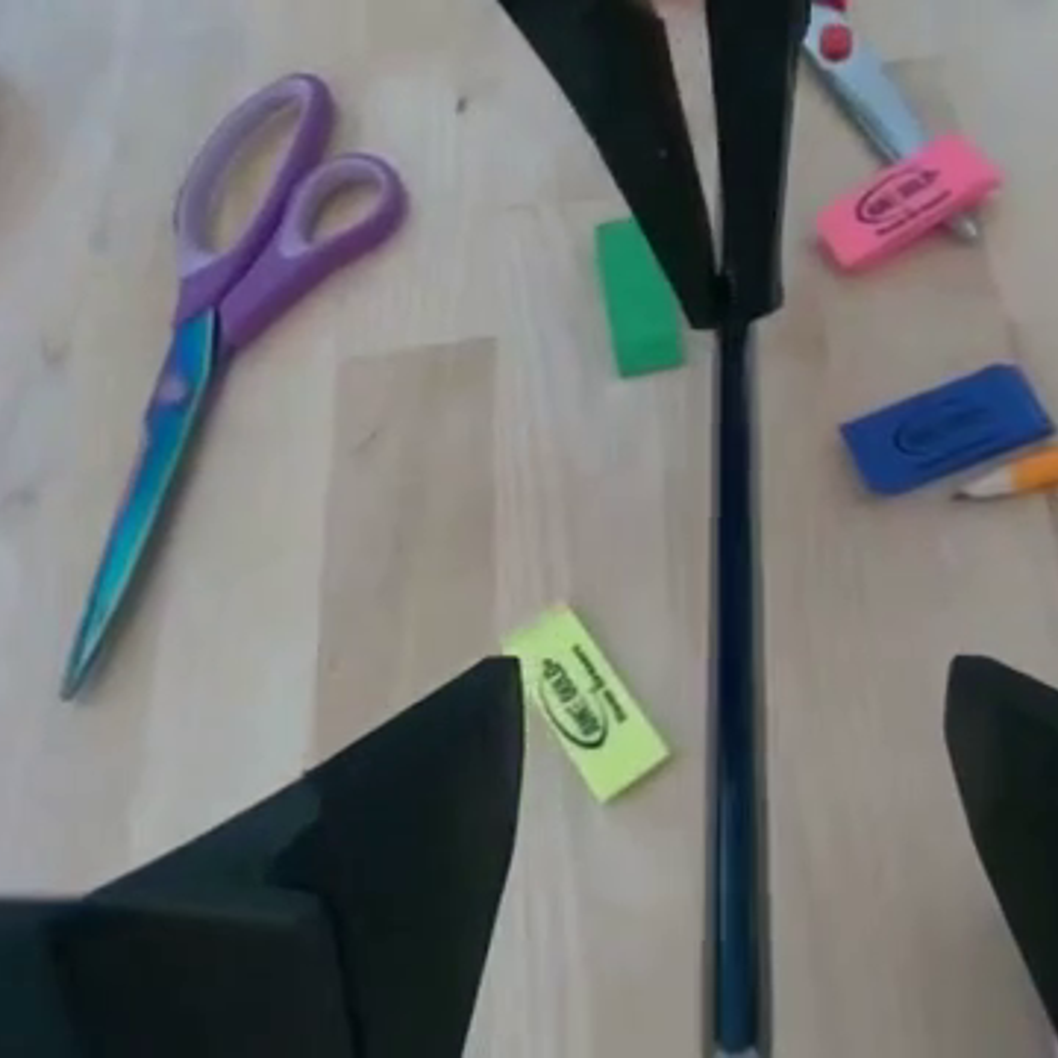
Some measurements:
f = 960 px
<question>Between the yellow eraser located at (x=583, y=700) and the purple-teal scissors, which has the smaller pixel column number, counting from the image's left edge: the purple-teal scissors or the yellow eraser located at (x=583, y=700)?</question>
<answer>the purple-teal scissors</answer>
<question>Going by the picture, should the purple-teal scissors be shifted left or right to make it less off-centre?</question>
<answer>right</answer>
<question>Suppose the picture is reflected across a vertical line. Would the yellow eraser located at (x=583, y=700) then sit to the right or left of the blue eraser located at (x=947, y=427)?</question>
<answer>right</answer>
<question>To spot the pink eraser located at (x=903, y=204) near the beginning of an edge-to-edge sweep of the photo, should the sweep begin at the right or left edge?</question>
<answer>right</answer>
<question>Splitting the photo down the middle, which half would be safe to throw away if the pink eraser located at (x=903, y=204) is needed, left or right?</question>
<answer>left</answer>
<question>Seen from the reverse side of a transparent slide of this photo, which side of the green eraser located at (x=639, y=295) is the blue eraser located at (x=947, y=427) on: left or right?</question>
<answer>left</answer>
